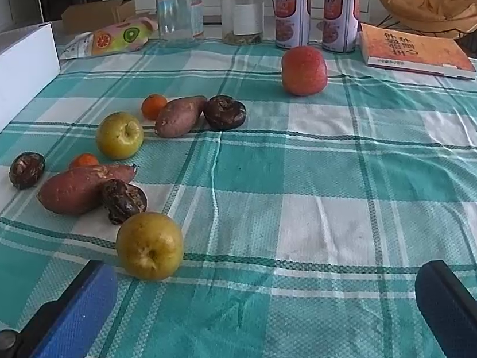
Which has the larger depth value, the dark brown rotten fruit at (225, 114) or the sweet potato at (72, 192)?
the dark brown rotten fruit
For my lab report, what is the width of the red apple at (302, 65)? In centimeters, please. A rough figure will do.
roughly 6 centimetres
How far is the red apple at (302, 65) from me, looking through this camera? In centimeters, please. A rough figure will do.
roughly 43 centimetres
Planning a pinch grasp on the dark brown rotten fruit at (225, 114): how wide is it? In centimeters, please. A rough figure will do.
roughly 5 centimetres
